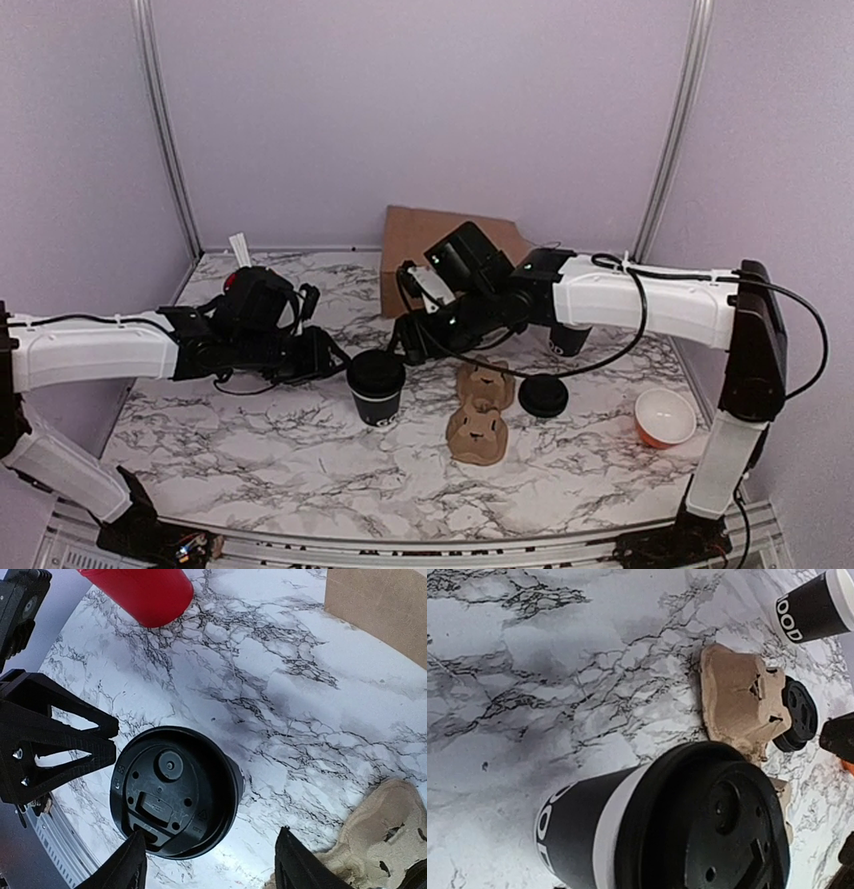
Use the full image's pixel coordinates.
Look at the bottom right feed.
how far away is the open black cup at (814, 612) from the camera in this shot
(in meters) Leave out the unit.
0.37
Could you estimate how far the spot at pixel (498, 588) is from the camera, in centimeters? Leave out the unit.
21
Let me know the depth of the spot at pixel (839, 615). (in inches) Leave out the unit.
14
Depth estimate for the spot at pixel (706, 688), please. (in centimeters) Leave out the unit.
30
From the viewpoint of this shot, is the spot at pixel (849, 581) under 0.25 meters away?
no
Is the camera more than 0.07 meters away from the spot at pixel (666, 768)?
yes
